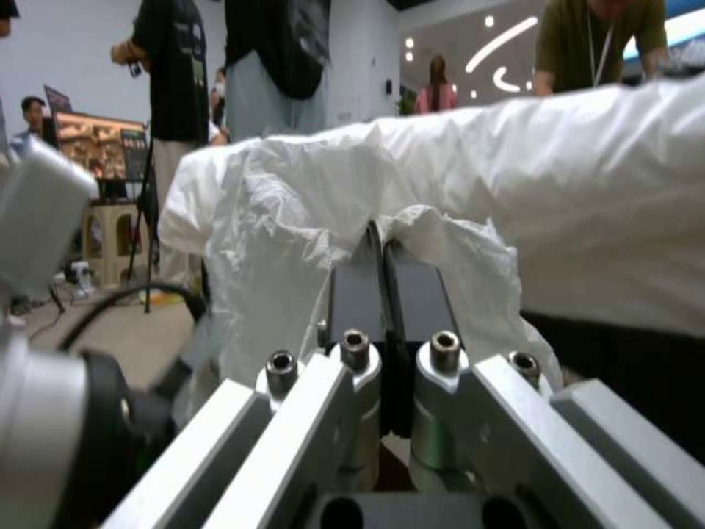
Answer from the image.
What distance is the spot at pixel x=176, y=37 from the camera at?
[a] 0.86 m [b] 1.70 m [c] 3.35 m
b
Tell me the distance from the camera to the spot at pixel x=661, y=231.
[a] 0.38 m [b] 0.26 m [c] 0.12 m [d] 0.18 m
a
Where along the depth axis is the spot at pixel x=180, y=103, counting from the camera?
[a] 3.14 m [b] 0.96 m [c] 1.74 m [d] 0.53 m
c
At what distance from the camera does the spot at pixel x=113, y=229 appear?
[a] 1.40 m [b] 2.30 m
b
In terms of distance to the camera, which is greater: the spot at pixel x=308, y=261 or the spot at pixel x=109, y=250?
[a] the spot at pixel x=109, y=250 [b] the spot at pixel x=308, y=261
a
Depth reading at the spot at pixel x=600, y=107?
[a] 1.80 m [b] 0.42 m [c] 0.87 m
b
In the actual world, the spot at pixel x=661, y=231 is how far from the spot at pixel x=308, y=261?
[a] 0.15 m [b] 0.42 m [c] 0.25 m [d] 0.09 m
b
